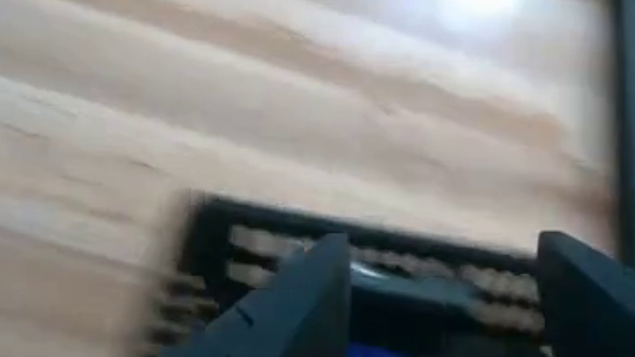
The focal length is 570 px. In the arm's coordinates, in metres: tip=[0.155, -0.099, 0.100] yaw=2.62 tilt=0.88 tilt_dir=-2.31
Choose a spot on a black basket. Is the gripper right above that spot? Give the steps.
Black basket: pixel (241, 235)
Spot straight below the gripper: (355, 344)
Gap right in the image ≈ -0.041 m
Gap up in the image ≈ 0.024 m
Image right, in the arm's axes = (cos(yaw), sin(yaw)) = (cos(2.62), sin(2.62)) = (-0.867, 0.498)
Image up, in the arm's axes = (-sin(yaw), cos(yaw)) = (-0.498, -0.867)
Move = gap right × image right + gap up × image up = -0.041 × (-0.867, 0.498) + 0.024 × (-0.498, -0.867) = (0.024, -0.041) m
New position = tip + move = (0.155, -0.099) + (0.024, -0.041) = (0.179, -0.140) m
Length of the move = √(0.024² + (-0.041)²) = 0.048 m
Lined up (within 0.02 m)? 0.048 ≥ 0.02, so no
